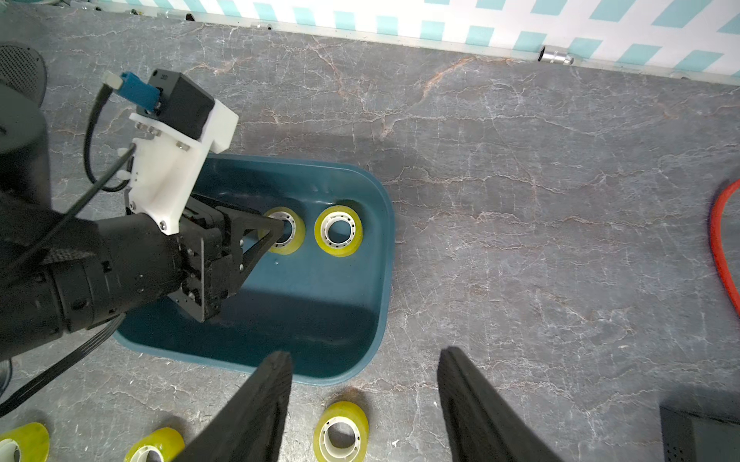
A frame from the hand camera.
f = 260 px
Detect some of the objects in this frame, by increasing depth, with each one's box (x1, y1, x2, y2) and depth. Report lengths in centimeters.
1. dark teal tray: [116, 155, 395, 385], 26.1 cm
2. silver metal cylinder: [538, 47, 574, 65], 30.8 cm

